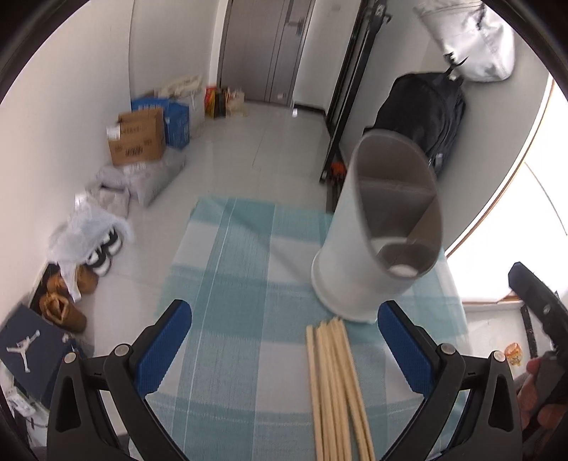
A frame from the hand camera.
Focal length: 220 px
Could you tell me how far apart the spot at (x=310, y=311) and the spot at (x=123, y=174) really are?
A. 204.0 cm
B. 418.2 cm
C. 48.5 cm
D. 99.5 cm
D. 99.5 cm
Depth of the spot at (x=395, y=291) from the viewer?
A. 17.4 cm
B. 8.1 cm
A. 17.4 cm
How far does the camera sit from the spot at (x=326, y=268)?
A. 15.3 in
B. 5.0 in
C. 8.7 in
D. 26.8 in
C. 8.7 in
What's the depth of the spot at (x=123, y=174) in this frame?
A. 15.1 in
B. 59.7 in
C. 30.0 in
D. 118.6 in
C. 30.0 in
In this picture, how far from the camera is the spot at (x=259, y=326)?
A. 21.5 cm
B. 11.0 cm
A. 21.5 cm
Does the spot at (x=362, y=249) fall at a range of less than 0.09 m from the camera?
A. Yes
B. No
B. No
